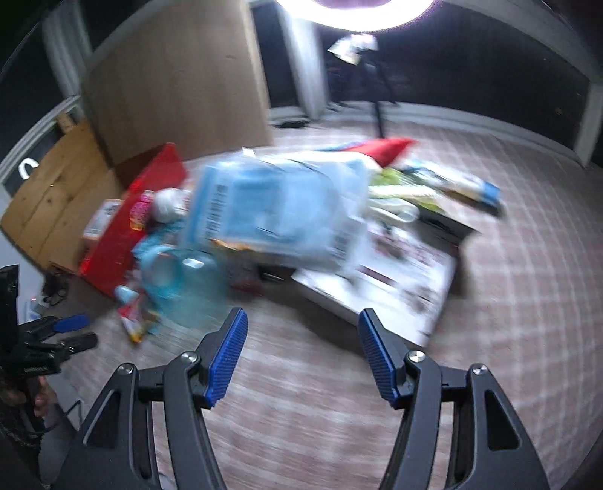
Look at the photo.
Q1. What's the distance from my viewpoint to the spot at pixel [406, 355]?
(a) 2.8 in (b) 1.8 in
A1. (a) 2.8 in

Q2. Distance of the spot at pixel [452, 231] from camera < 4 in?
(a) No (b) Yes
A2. (a) No

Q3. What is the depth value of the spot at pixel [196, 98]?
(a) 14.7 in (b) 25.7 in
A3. (a) 14.7 in

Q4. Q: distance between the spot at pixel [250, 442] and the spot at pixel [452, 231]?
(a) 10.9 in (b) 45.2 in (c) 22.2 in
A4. (a) 10.9 in

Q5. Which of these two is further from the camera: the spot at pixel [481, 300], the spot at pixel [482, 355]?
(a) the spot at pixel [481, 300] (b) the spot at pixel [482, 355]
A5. (a) the spot at pixel [481, 300]

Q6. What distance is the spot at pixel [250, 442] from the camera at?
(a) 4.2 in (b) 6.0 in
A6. (b) 6.0 in

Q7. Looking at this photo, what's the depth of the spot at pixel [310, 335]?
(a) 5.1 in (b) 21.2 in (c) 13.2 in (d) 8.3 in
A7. (d) 8.3 in

